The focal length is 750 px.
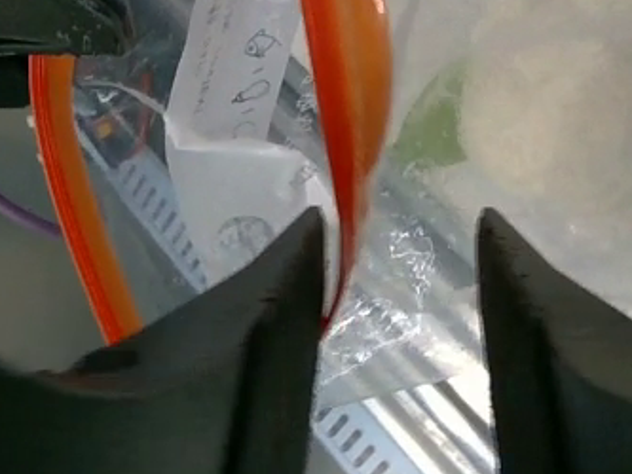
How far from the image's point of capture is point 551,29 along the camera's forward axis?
0.309 metres

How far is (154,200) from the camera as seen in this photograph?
46.6 centimetres

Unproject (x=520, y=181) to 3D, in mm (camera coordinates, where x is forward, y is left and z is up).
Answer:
(325, -92, 25)

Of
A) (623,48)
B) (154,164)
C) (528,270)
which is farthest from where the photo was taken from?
(154,164)

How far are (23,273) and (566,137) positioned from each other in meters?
0.401

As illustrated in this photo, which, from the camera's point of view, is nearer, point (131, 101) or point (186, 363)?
point (186, 363)

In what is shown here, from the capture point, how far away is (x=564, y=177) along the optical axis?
1.027 feet

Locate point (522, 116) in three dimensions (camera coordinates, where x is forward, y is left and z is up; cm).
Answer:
(32.0, -9.2, 5.4)

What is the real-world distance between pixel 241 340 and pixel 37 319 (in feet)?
1.608

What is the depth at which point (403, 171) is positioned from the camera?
1.176 ft

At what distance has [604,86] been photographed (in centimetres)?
30.0

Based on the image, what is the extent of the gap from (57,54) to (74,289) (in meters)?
0.349

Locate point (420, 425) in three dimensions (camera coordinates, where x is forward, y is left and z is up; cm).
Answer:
(38.3, -5.4, -9.5)

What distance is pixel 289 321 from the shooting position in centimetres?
12.8

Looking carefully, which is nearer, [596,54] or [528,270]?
[528,270]

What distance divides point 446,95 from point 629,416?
287mm

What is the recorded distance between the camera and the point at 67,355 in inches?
21.05

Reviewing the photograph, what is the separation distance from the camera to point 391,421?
393 millimetres

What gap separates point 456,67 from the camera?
0.339m

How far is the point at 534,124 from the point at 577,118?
1.9 cm

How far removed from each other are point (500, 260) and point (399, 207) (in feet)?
0.750

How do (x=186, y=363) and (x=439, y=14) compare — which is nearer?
(x=186, y=363)

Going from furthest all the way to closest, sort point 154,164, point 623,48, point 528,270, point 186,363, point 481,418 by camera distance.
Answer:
point 154,164
point 481,418
point 623,48
point 528,270
point 186,363
